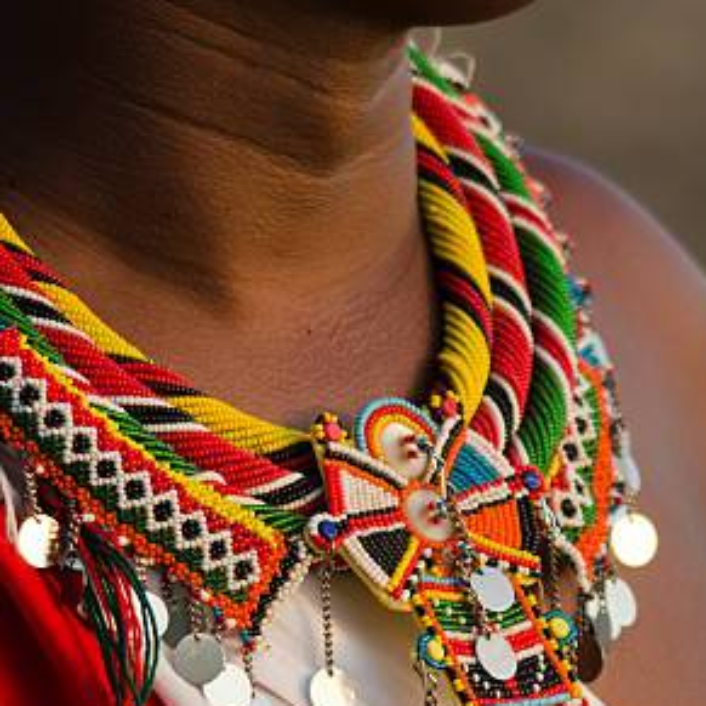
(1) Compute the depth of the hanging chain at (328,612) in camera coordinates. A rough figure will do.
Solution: Maybe 97 cm.
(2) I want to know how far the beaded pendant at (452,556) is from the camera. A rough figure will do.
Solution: I'd say 99 cm.
